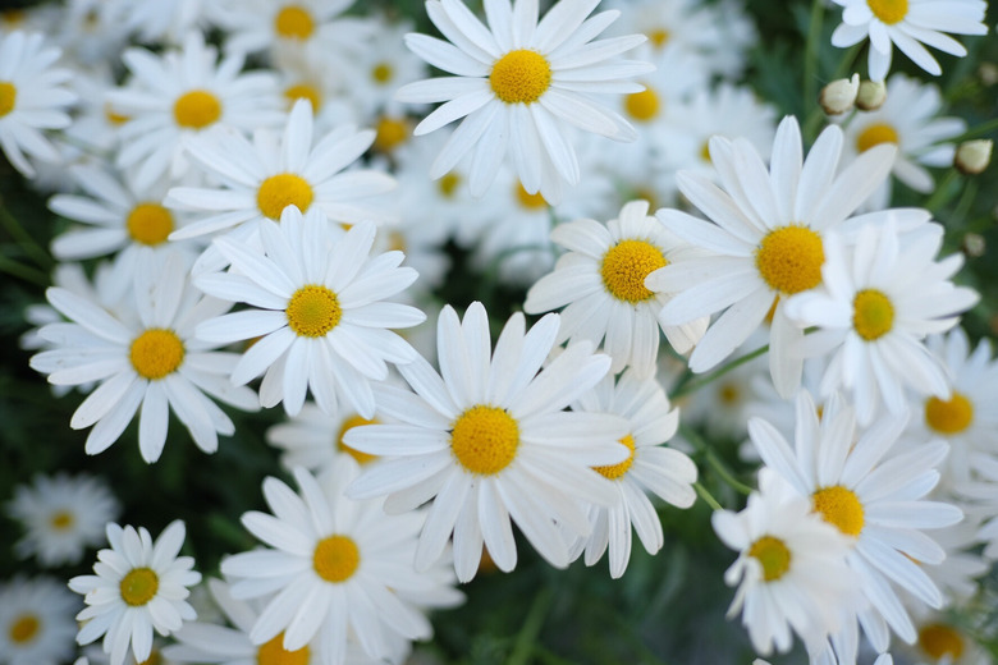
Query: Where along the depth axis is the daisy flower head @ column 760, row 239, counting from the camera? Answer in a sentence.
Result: The z-distance from the camera to the daisy flower head @ column 760, row 239 is 0.228 m.
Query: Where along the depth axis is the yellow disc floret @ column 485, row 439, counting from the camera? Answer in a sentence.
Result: The z-distance from the camera to the yellow disc floret @ column 485, row 439 is 0.222 m.
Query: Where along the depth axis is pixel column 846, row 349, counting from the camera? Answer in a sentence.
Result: The z-distance from the camera to pixel column 846, row 349 is 0.213 m.
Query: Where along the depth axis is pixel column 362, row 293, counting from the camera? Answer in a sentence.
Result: The z-distance from the camera to pixel column 362, row 293 is 0.231 m.
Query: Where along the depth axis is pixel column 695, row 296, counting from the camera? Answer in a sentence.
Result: The z-distance from the camera to pixel column 695, row 296 is 0.224 m.
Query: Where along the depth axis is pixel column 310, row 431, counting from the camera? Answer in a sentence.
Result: The z-distance from the camera to pixel column 310, row 431 is 0.301 m.
